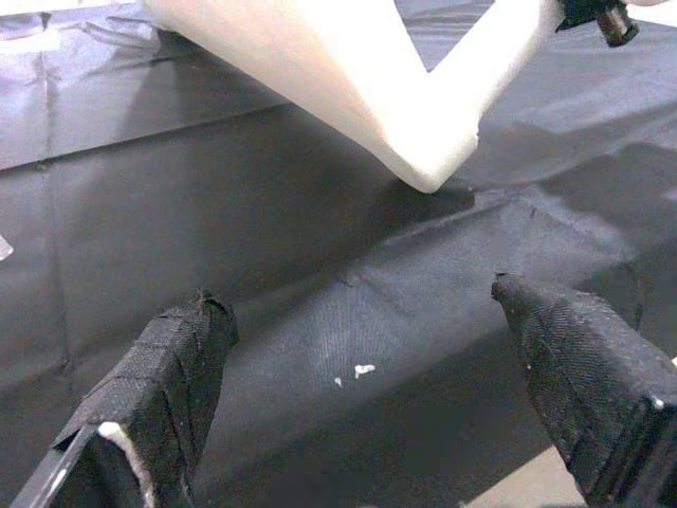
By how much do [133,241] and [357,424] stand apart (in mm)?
172

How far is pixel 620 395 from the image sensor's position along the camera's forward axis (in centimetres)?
6.5

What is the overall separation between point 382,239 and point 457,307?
5.8cm

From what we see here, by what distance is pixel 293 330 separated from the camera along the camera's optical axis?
206 mm

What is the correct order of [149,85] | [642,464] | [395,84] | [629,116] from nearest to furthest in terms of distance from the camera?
[642,464]
[395,84]
[629,116]
[149,85]

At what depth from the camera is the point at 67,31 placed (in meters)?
0.51

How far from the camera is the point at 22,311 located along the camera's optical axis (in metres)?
0.22

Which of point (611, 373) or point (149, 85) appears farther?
point (149, 85)

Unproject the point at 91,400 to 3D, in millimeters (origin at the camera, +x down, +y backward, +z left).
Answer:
(23, -66, 39)

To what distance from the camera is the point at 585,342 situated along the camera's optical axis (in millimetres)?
73

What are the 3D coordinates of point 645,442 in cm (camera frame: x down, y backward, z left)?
(2.7, -6.2, -4.4)

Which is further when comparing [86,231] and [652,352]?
[86,231]

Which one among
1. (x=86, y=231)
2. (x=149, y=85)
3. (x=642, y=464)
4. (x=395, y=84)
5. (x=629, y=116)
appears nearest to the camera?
(x=642, y=464)

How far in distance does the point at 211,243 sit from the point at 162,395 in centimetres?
19.1

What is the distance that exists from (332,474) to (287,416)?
0.03 metres

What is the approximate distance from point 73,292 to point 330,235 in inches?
5.61

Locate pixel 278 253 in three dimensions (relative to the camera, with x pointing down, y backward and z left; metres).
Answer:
(-0.002, -0.244, 0.036)

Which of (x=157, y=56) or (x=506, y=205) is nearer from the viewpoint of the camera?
(x=506, y=205)

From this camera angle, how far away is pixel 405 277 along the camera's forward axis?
0.23 metres

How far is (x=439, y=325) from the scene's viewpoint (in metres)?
0.21

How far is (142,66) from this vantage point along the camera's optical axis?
16.91 inches

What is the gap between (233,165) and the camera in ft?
0.99

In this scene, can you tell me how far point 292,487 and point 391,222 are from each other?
14.9cm
